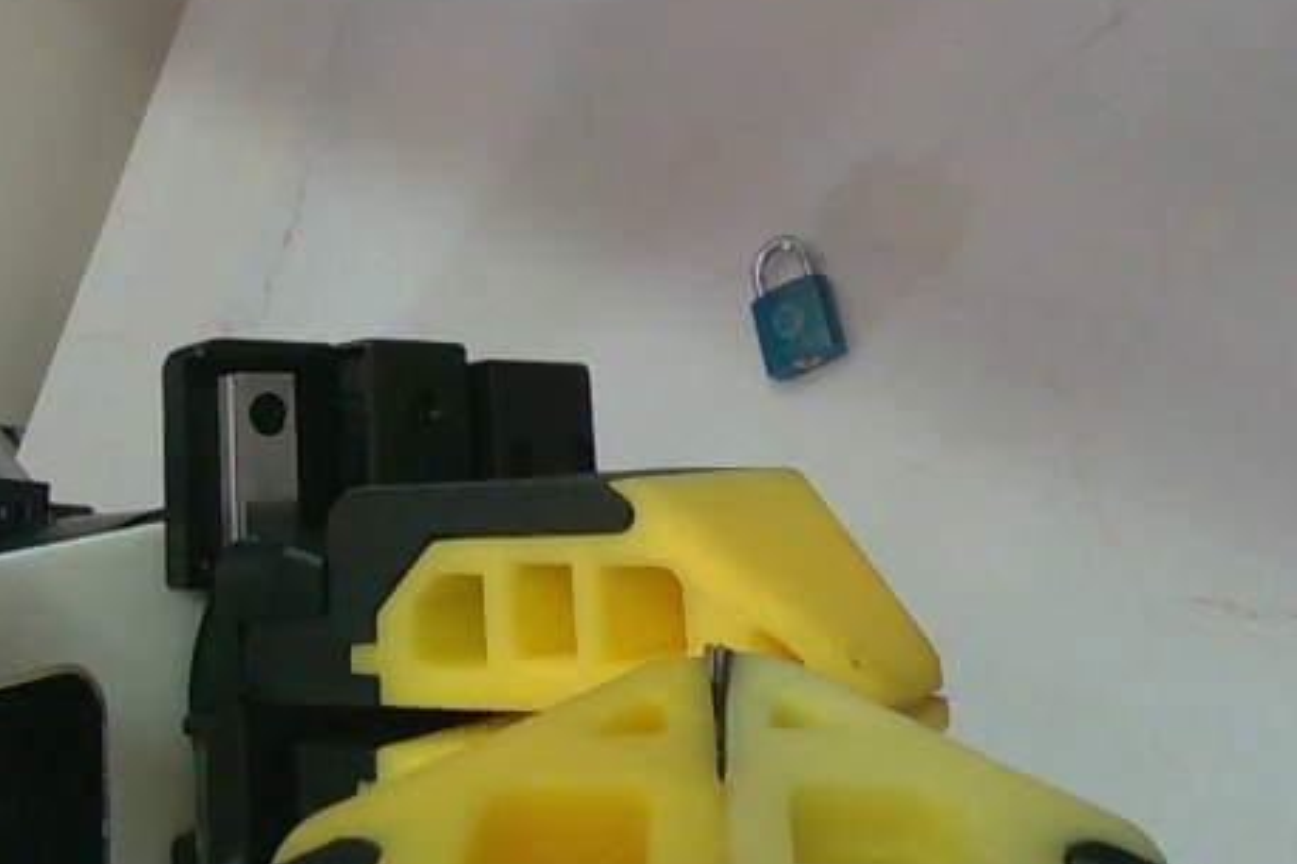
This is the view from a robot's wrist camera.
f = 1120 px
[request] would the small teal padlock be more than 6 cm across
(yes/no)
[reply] No.
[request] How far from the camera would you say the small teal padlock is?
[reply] 32.3 cm.
